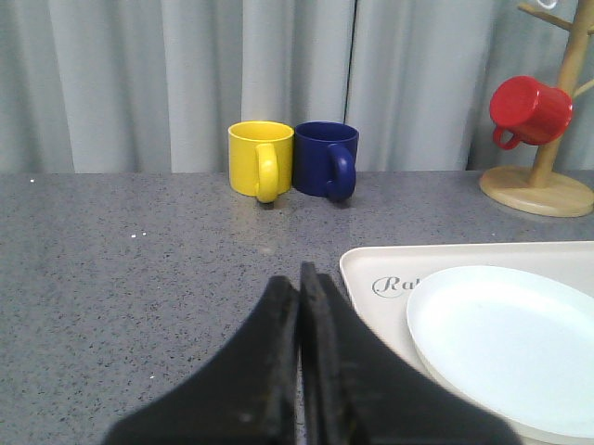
how wide the yellow mug at column 261, row 144 is, in cm?
Answer: I'd estimate 8.4 cm.
Which has more distance from the camera: the navy mug at column 325, row 147 or the round white plate at column 502, row 334?
Answer: The navy mug.
What's the as-the-crow-flies distance from the round white plate at column 502, row 334 to the wooden mug tree at column 536, row 190, in cm?
Answer: 32.1 cm or so.
